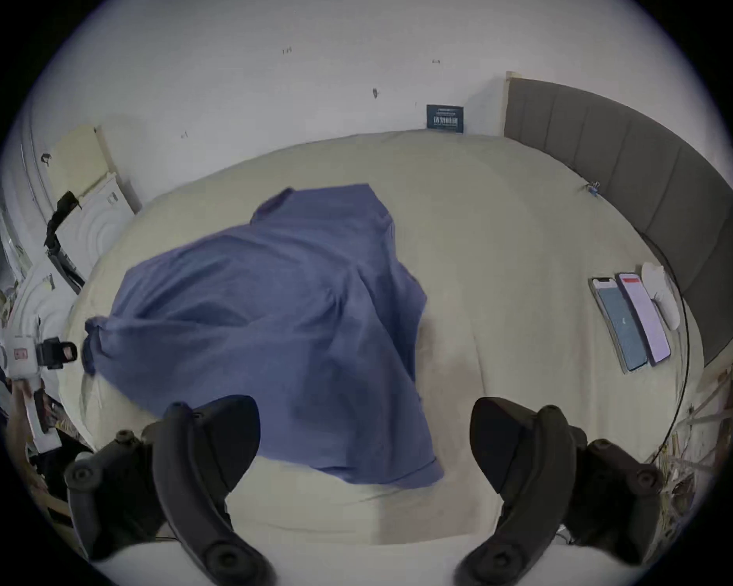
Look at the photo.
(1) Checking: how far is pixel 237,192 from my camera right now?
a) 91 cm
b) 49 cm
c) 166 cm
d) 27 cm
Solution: b
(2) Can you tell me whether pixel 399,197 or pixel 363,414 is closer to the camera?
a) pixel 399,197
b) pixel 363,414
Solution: b
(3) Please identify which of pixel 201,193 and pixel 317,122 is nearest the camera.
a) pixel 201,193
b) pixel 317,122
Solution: a
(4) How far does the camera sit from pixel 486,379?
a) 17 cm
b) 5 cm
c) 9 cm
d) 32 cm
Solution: a
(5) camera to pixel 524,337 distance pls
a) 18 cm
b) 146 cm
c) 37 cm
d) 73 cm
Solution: a
